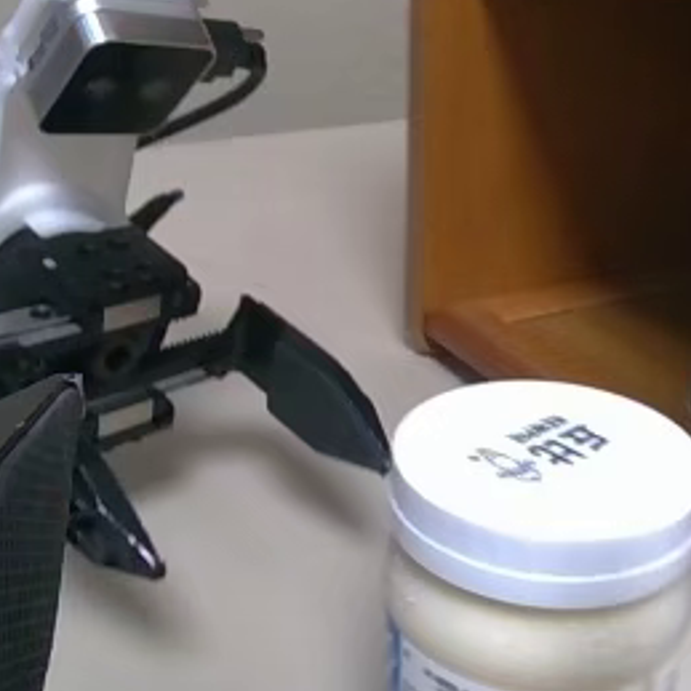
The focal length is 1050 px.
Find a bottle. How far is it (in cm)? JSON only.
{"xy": [545, 497], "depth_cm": 18.4}
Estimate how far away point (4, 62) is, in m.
0.271
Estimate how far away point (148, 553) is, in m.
0.260
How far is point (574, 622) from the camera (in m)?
0.180
